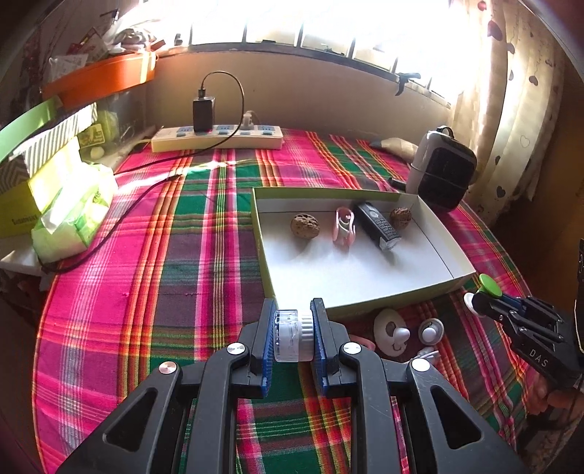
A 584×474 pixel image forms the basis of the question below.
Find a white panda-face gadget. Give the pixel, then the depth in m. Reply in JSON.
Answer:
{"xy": [390, 331], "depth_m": 0.153}

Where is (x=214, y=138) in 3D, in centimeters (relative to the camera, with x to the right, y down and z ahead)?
(-13.8, -19.6, 35.3)

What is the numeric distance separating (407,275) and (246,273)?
17.1 centimetres

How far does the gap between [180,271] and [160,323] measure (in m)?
0.054

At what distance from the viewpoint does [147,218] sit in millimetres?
222

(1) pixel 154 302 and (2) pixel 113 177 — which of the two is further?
(2) pixel 113 177

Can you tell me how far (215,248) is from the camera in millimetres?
213

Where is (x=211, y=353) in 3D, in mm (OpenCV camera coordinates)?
(-59, 77, 145)

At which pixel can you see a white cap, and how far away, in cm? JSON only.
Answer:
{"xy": [292, 337], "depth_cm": 9.8}

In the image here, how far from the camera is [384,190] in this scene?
345 mm

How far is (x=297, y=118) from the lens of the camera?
53.0 cm

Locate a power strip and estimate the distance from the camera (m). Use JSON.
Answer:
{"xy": [218, 136], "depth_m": 0.353}

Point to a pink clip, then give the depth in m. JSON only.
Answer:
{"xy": [344, 225], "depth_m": 0.244}

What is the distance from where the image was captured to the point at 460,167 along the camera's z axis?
0.899 ft

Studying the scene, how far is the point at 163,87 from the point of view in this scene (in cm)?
38.9

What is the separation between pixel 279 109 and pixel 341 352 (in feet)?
1.936

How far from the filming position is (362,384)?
0.191 feet

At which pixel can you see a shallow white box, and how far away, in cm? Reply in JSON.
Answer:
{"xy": [430, 233], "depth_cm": 27.3}

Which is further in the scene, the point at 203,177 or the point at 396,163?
the point at 396,163

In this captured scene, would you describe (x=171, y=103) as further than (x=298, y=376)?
Yes

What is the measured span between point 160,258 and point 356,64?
622 millimetres

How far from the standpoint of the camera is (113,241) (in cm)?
19.3
